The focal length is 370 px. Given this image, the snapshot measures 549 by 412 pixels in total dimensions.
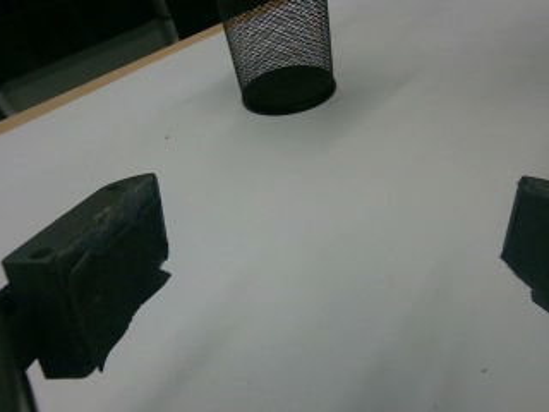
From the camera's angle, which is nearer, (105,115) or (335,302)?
(335,302)

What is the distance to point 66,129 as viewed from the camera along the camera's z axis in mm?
363

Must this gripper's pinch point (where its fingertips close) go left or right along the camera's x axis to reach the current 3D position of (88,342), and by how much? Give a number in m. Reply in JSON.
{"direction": "left", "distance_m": 0.054}

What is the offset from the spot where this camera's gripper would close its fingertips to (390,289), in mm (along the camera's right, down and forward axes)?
(32, 35, 53)

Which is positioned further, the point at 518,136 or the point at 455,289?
the point at 518,136

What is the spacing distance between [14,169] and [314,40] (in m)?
0.262

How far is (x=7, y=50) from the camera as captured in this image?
57.00 inches

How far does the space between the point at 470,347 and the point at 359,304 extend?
0.047 m

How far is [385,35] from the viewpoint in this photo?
405mm

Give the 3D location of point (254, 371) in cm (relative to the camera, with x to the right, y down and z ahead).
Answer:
(-0.7, 6.6, 14.8)

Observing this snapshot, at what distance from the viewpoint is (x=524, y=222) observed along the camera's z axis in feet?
0.263

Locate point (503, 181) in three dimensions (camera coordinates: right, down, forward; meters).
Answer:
(0.130, -0.014, 0.199)

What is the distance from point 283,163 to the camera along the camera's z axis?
253 mm

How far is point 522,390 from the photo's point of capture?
121 mm

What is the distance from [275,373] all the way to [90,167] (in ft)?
0.747

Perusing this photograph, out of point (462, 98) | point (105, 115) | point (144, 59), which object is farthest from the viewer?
point (144, 59)

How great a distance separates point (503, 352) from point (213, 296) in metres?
0.125

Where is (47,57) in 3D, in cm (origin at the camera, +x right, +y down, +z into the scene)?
(-88.5, -58.2, 153.9)

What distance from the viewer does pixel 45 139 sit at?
35.4 centimetres

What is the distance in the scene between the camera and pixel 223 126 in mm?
310

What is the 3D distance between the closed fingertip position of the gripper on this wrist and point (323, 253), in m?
0.080

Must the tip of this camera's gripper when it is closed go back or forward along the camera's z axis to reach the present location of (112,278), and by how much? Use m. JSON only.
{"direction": "back", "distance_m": 0.033}

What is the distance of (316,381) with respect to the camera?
0.140 metres

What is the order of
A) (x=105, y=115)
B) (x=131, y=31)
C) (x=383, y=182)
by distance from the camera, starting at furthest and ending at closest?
(x=131, y=31) → (x=105, y=115) → (x=383, y=182)

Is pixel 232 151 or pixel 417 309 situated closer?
pixel 417 309

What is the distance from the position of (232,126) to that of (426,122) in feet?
0.494

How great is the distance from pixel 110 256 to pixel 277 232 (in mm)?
132
